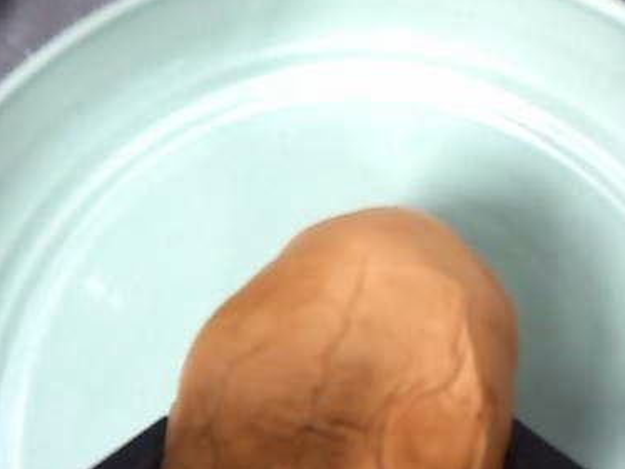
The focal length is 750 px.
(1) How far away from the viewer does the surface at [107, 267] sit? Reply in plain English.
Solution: 0.173 m.
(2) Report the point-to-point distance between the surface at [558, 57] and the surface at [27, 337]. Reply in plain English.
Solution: Somewhere around 0.128 m.
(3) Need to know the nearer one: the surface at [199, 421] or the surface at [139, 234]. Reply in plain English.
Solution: the surface at [199, 421]
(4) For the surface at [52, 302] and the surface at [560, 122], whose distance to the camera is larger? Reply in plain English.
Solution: The surface at [52, 302] sits farther back.
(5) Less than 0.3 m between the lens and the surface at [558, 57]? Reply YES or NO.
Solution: YES
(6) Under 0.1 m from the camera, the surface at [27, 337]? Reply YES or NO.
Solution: NO
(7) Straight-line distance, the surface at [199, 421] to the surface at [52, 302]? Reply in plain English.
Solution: About 0.092 m apart.
